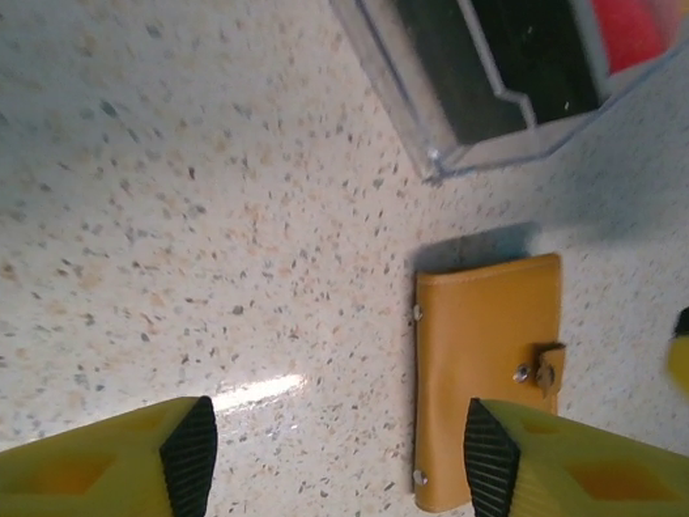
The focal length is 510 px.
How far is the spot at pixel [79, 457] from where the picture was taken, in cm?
7.0 centimeters

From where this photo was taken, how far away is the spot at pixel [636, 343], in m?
0.321 meters

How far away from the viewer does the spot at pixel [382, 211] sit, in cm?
19.9 centimeters

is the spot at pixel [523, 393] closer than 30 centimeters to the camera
yes

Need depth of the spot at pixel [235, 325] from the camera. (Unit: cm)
17.3 centimeters

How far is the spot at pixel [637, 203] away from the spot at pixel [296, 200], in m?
0.224 meters

